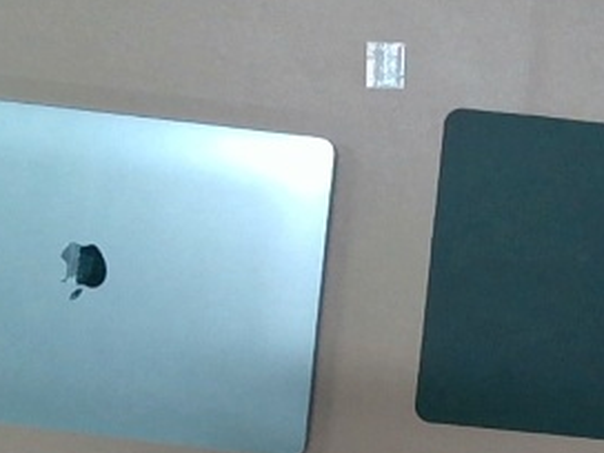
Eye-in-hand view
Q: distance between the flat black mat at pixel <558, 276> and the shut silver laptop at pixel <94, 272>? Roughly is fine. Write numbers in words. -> Thirty centimetres.
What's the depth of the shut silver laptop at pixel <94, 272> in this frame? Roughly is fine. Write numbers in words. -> Fifty-nine centimetres.
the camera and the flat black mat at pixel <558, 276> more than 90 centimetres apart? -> No.
